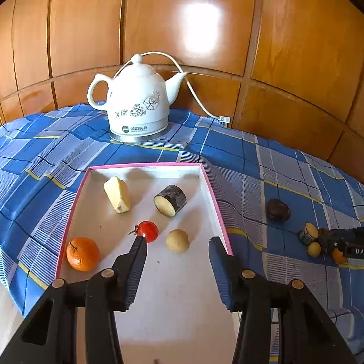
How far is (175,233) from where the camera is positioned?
0.184 meters

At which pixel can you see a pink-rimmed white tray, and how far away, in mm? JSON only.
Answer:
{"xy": [212, 203], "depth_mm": 223}

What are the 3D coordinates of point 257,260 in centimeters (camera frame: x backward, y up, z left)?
(-17.8, -9.3, -9.2)

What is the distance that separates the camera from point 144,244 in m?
0.108

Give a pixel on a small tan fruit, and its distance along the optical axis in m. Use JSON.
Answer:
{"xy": [178, 240], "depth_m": 0.180}

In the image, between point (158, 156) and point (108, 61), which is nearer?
point (158, 156)

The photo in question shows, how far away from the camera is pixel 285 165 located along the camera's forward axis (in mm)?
377

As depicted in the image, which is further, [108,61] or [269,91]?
[108,61]

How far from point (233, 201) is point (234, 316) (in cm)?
17.3

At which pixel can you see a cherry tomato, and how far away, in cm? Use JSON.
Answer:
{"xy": [147, 231], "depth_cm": 18.6}

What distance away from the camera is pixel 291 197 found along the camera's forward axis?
295mm

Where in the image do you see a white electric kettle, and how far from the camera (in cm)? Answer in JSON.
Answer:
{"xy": [137, 102], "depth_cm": 31.5}

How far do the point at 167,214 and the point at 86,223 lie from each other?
0.375ft

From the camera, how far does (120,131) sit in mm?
361

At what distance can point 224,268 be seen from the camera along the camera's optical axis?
0.265ft

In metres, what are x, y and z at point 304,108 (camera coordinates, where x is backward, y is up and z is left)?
(-0.391, 0.232, -0.370)

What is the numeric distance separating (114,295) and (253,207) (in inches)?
9.96

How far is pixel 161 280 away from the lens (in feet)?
0.537

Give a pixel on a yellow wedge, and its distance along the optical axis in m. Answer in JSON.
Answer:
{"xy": [117, 195], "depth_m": 0.207}

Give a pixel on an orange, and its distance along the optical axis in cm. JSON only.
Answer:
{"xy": [82, 254], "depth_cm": 14.3}

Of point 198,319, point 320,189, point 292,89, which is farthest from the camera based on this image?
point 292,89

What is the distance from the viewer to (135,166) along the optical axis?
26.4 cm

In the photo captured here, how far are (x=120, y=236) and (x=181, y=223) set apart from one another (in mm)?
81
